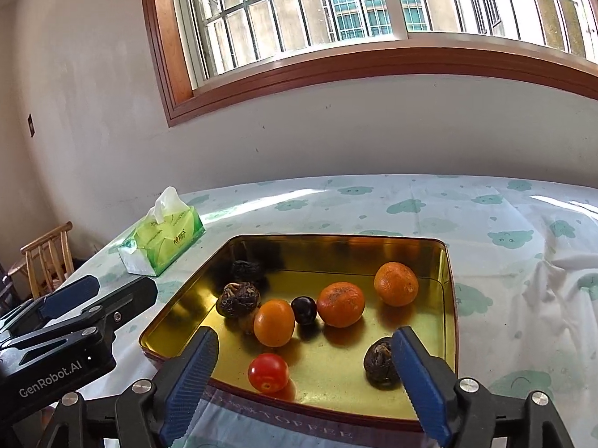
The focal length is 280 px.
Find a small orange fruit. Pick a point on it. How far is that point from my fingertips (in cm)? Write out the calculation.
Where the fingertips would meet: pixel (307, 333), depth ≈ 12.9 cm
Small orange fruit: pixel (396, 283), depth ≈ 22.7 cm
Ahead = object depth - fingertip depth = 22.7 - 12.9 = 9.8 cm
Right of the fingertips ≈ 7.7 cm
Down from the fingertips ≈ -1.4 cm
Distance = √(ahead² + right² + down²) = √(9.8² + 7.7² + (-1.4)²) = 12.5 cm
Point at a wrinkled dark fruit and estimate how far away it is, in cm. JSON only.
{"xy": [379, 366], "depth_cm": 17.8}
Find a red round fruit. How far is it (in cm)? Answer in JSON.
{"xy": [267, 370], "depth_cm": 18.5}
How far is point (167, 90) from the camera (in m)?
0.71
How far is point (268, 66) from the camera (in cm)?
64.2
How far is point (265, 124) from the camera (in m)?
0.70
